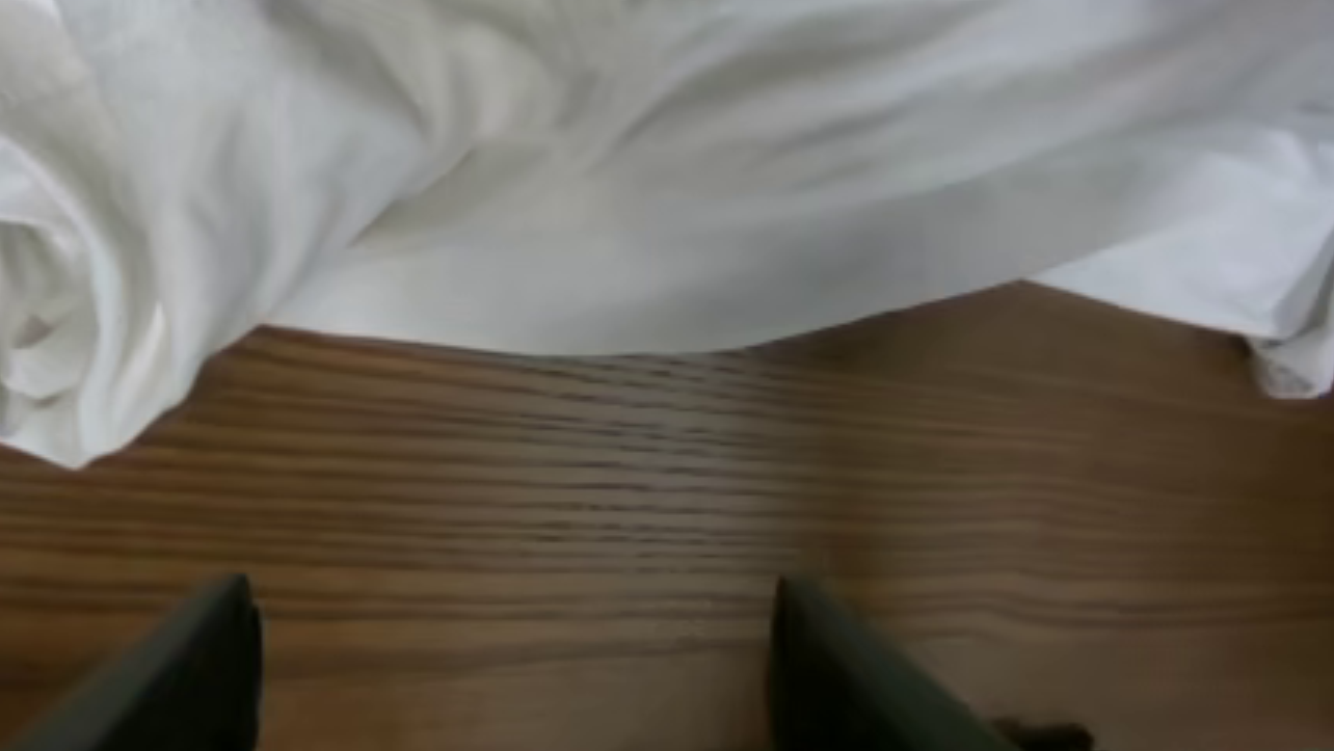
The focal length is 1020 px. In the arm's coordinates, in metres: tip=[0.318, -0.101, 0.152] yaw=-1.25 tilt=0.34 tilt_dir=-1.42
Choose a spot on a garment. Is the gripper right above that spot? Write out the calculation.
Garment: pixel (157, 48)
Going straight down, the gripper lands at: (317, 163)
Error right in the picture ≈ -0.024 m
Error up in the picture ≈ 0.027 m
Picture right, in the arm's axes = (cos(yaw), sin(yaw)) = (cos(-1.25), sin(-1.25)) = (0.315, -0.949)
Picture up, in the arm's axes = (-sin(yaw), cos(yaw)) = (0.949, 0.315)
Move = error right × picture right + error up × picture up = -0.024 × (0.315, -0.949) + 0.027 × (0.949, 0.315) = (0.018, 0.031) m
Goal = tip + move = (0.318, -0.101) + (0.018, 0.031) = (0.336, -0.070) m
Distance to move = √(0.018² + 0.031²) = 0.036 m
Lined up (within 0.02 m)? 0.036 ≥ 0.02, so no
